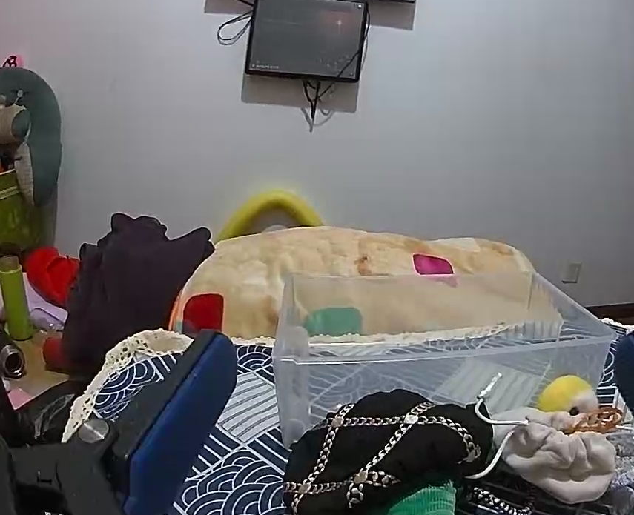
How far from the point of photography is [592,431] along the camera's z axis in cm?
21.7

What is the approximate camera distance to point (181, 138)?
1575 mm

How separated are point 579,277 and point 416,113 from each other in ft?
3.52

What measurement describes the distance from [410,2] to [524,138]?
2.283 feet

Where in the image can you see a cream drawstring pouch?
[564,456]

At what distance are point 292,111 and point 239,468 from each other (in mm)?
1426

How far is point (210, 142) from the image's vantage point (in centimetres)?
158.3

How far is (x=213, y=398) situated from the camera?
0.350 ft

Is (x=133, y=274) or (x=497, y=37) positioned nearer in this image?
(x=133, y=274)

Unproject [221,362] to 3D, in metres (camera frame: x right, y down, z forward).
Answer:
(-0.025, 0.027, 0.112)

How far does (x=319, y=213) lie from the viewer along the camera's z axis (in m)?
1.68

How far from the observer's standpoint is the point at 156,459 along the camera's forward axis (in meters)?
0.08

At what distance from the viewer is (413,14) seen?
4.727 ft

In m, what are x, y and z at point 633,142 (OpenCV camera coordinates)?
(1.377, -0.491, 1.606)

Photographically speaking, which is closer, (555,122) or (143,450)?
(143,450)

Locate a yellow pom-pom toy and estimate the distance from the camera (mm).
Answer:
[564,393], 275 mm

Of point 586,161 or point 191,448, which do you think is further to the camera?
point 586,161

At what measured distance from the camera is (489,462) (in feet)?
0.75

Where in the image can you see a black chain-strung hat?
[382,449]

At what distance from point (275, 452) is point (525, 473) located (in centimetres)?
16.8

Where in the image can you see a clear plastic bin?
(427,341)
